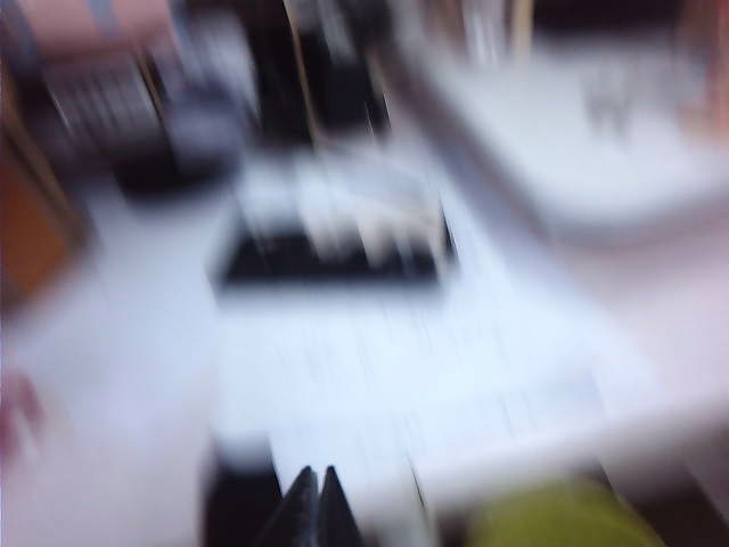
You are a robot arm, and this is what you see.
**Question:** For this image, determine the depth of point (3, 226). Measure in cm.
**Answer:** 34.0 cm

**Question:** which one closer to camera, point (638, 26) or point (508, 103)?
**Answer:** Point (508, 103)

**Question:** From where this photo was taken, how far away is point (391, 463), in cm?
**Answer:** 26.1 cm

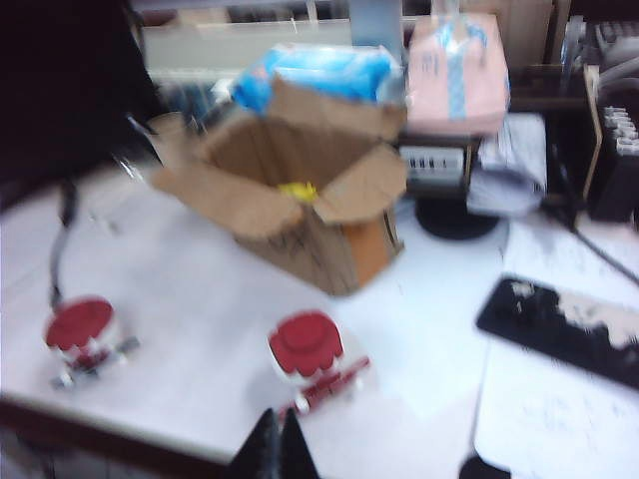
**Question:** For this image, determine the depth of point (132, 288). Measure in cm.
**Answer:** 55.6 cm

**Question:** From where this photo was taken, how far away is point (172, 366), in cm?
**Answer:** 46.0 cm

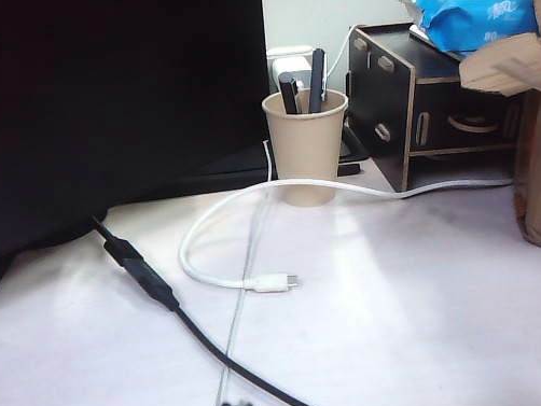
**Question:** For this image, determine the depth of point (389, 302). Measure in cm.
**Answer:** 33.2 cm

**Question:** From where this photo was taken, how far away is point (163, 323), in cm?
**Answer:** 33.1 cm

